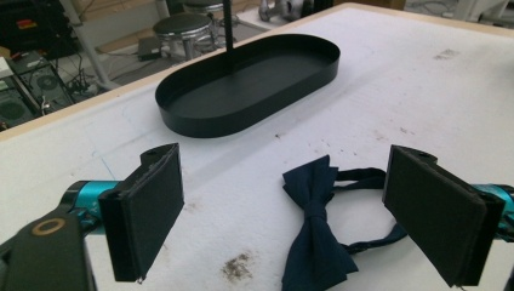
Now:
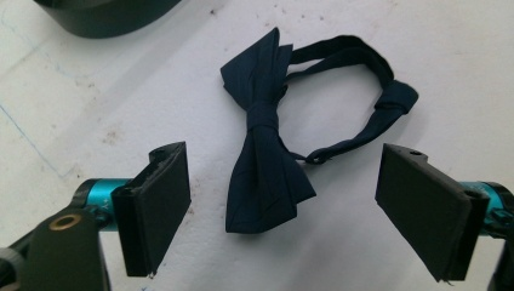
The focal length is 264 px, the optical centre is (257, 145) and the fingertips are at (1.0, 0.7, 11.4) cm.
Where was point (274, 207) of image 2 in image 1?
[327, 274]
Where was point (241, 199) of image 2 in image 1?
[298, 269]
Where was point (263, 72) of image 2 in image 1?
[318, 181]
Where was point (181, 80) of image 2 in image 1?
[250, 177]
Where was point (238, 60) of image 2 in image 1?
[298, 170]
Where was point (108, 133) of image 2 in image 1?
[189, 204]
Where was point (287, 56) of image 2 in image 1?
[335, 174]
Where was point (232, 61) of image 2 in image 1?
[292, 170]
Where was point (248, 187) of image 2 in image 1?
[303, 260]
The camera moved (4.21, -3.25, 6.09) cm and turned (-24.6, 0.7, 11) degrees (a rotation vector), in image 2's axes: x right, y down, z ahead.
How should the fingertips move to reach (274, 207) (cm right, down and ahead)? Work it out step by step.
In image 1: (327, 274)
Lens distortion: small
Without the rotation = (327, 274) rotated by (24.6, -0.7, -11) degrees = (328, 139)
Disparity in y = 139 − 207 = -68 px
Pixels from centre = 139 − 145 = -6 px
Depth = (focal length × move down − pixels from centre × move ahead) ÷ disparity = (264 × (-3.25) − (-6) × 6.09) ÷ (-68) = (-858 − (-36.54)) ÷ (-68) = -821.46 ÷ (-68) = 12.1 cm
Right of the camera = (x − centre x) × depth ÷ focal length = (274 − 257) × 12.1 ÷ 264 = 0.8 cm
Down from the camera = (y − centre y) × depth ÷ focal length = (207 − 145) × 12.1 ÷ 264 = 2.8 cm
From the fingertips = (right, down, depth) − fingertips = (0.8, 2.8, 12.1) − (1.0, 0.7, 11.4) = (-0.2, 2.1, 0.7) cm
Would the fingertips close on that exact spot? no
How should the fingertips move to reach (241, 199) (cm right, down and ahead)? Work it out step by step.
In image 1: (298, 269)
Lens distortion: small
Without the rotation = (298, 269) rotated by (24.6, -0.7, -11) degrees = (302, 139)
Disparity in x = 302 − 241 = 61 px
Pixels from centre = 302 − 257 = 45 px
Depth = (focal length × move right − pixels from centre × move ahead) ÷ disparity = (264 × 4.21 − 45 × 6.09) ÷ 61 = (1111.44 − 274.05) ÷ 61 = 837.39 ÷ 61 = 13.7 cm
Right of the camera = (x − centre x) × depth ÷ focal length = (241 − 257) × 13.7 ÷ 264 = -0.8 cm
Down from the camera = (y − centre y) × depth ÷ focal length = (199 − 145) × 13.7 ÷ 264 = 2.8 cm
From the fingertips = (right, down, depth) − fingertips = (-0.8, 2.8, 13.7) − (1.0, 0.7, 11.4) = (-1.8, 2.1, 2.3) cm
Would the fingertips close on that exact spot? no
